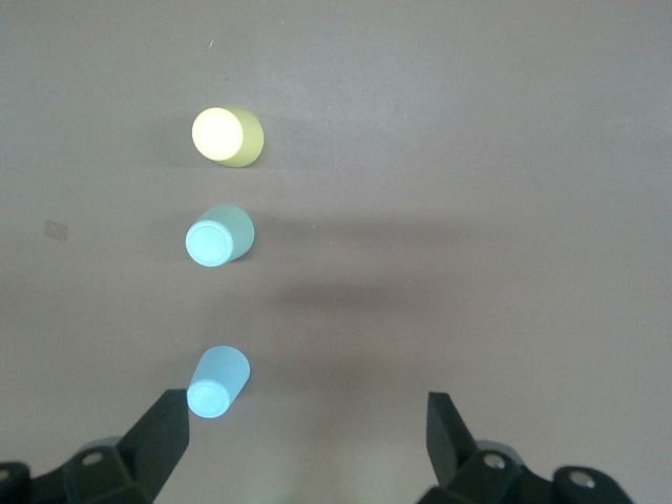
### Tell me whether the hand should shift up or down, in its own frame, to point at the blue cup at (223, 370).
down

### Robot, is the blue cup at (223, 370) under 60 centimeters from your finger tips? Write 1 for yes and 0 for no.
1

